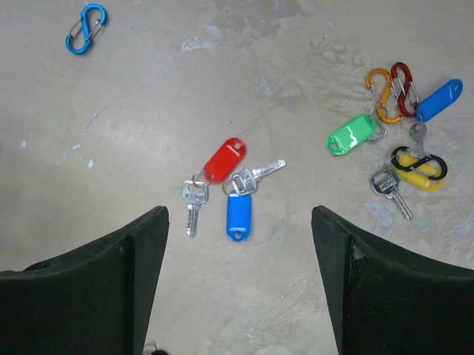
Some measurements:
Would a gripper moving from the blue tag at (239, 205) to the orange clip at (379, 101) need to go leftward in the frame?
No.
A point further along the ray from the orange clip past the silver key at (195, 194) lies on which side of the silver key at (195, 194), left or right?
Left.
If the green tag at (361, 127) tows the silver key at (195, 194) behind it, which way is the pair heading in the image, right or left?
Right.
If a laser pointer held at the blue tag at (239, 205) put its dot on the green tag at (361, 127), in which direction across the image was it shining, left or right?
Right.
With image rows numbered from the top starting at zero, is the row number of the blue tag at (239, 205) smaller than that of the orange clip?
No.
